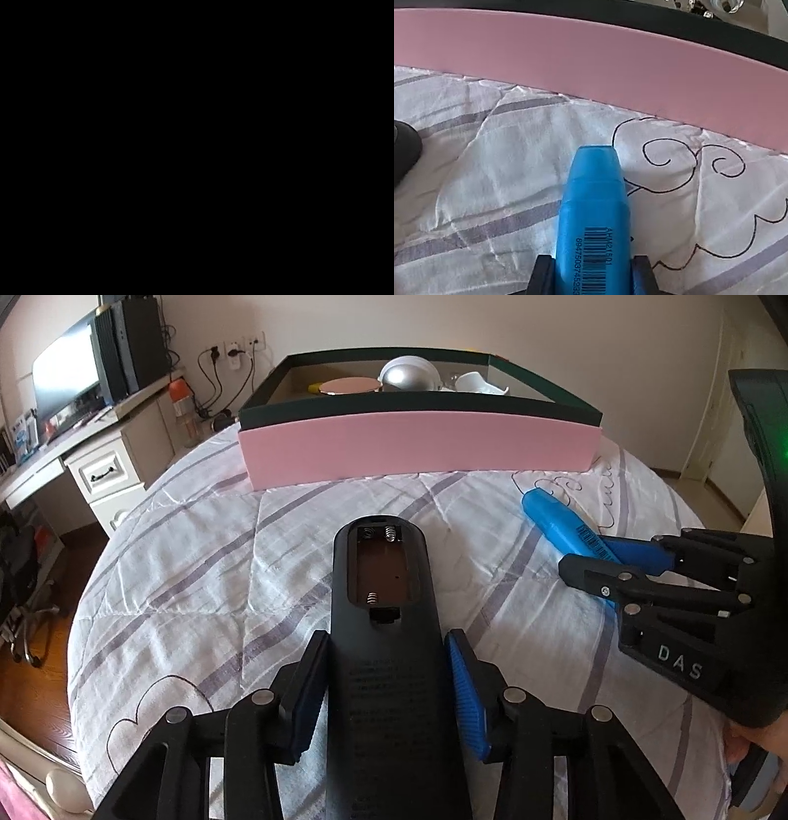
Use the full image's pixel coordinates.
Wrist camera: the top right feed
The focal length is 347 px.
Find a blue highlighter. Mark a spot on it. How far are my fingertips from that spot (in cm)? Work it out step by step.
Where the fingertips would meet: pixel (592, 276), depth ~ 12.9 cm
Blue highlighter: pixel (594, 280), depth ~ 10.5 cm
Ahead = object depth - fingertip depth = 10.5 - 12.9 = -2.4 cm
Right of the fingertips ~ 0.1 cm
Down from the fingertips ~ -0.6 cm
Distance = sqrt(ahead**2 + right**2 + down**2) = sqrt((-2.4)**2 + 0.1**2 + (-0.6)**2) = 2.5 cm
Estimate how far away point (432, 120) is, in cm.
16.9
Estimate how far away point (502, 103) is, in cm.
17.9
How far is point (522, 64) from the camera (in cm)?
17.8
